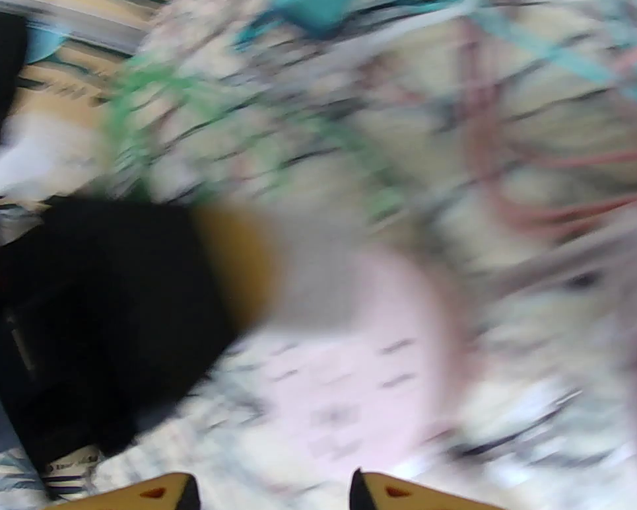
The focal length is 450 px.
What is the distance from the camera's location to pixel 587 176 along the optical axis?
0.136m

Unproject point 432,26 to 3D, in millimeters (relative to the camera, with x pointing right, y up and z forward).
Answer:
(59, 112, 193)

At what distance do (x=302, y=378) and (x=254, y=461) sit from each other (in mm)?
75

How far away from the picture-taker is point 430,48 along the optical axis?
19.4 centimetres

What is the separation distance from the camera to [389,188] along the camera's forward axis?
20.8 centimetres

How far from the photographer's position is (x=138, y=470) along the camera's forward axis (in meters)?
0.401

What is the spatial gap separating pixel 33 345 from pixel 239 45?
32.2 centimetres

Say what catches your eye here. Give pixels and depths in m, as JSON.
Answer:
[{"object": "socket", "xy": [360, 371], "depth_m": 0.208}]

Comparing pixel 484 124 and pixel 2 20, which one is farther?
pixel 484 124

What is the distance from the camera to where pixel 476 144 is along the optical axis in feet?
0.569

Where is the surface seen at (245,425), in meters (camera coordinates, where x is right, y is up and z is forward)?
(-0.045, -0.111, 0.269)

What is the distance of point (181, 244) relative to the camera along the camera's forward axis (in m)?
0.106

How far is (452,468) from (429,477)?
0.042ft

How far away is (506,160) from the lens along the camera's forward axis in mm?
162

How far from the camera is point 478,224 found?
0.560 feet

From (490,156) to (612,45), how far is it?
74 mm

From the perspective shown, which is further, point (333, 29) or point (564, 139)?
point (333, 29)

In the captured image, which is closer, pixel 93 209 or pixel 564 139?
pixel 93 209
